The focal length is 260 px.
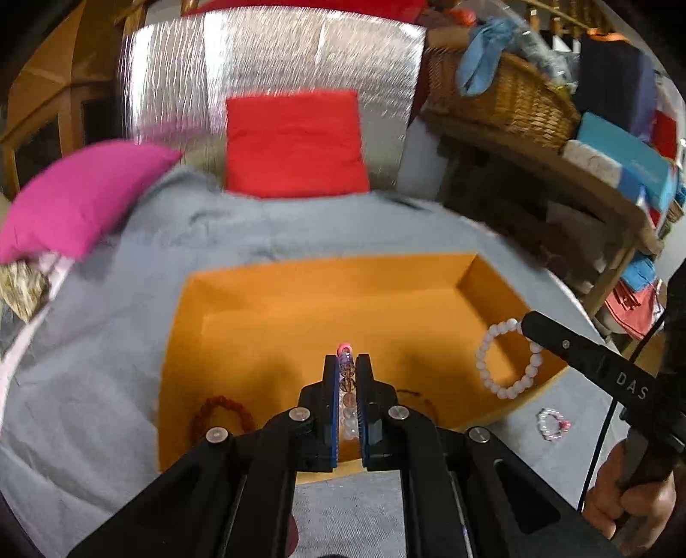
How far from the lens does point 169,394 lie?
0.517 ft

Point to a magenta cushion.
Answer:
(81, 198)

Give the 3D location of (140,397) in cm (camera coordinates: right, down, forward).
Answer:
(-20.2, 10.2, 19.1)

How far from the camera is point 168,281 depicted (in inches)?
12.48

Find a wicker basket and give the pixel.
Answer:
(506, 94)

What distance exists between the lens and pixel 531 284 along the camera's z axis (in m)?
0.402

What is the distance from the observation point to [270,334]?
0.892 feet

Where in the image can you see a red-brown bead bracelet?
(221, 414)

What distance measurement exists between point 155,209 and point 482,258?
547 millimetres

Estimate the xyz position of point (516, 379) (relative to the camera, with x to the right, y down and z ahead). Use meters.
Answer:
(0.203, 0.098, 0.246)

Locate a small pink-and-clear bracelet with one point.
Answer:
[553,422]

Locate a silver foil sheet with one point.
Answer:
[274,56]

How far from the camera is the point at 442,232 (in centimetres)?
50.6

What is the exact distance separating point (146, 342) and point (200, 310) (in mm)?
81

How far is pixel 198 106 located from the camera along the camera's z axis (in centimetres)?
56.8

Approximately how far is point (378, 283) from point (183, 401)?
0.245m

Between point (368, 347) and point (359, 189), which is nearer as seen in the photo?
point (368, 347)

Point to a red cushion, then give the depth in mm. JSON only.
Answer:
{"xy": [296, 142], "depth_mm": 625}

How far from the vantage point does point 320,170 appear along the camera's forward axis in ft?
2.103

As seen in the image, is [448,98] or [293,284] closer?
[293,284]

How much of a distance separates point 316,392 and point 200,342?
0.702 ft

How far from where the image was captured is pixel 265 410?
20.6cm
